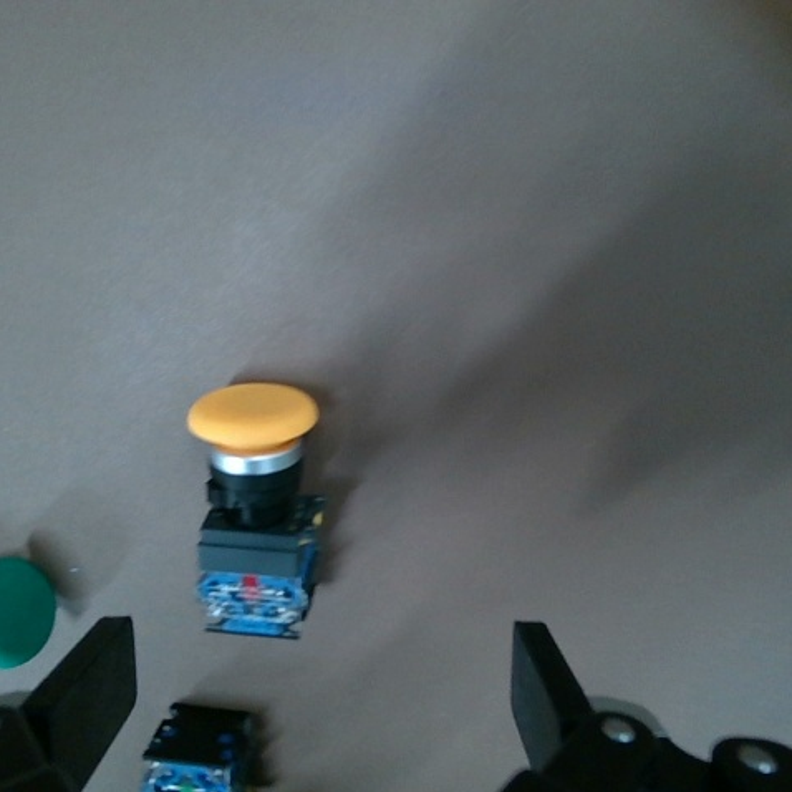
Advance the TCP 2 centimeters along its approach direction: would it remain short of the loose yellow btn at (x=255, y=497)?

Yep

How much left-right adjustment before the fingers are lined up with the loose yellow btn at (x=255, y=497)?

The sideways correction needed to align the end effector with the loose yellow btn at (x=255, y=497) is 2.4 centimeters to the left.

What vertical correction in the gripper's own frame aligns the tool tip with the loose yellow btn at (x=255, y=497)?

The gripper's vertical error to the loose yellow btn at (x=255, y=497), expressed in its own frame, is 2.7 centimeters up.

